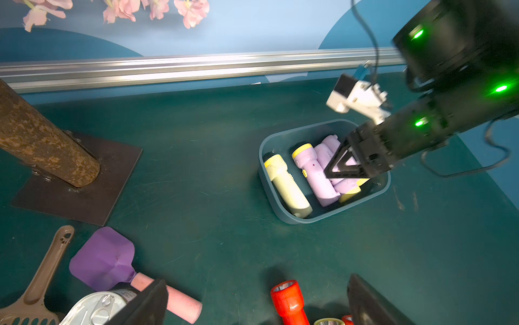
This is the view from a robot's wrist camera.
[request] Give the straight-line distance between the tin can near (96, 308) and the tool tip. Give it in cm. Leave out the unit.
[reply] 23.1
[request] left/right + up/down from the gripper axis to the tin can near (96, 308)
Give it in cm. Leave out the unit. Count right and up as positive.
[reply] -18.2, -13.2
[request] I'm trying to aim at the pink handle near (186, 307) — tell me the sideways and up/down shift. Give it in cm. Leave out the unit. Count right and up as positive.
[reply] -9.4, -17.3
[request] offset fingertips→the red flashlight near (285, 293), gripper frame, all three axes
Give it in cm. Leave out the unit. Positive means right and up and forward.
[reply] 4.1, -17.0, 9.4
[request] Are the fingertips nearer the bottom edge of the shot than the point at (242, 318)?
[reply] no
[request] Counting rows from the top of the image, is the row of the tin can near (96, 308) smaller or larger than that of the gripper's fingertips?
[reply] larger
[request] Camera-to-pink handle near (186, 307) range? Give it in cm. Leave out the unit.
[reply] 24.4
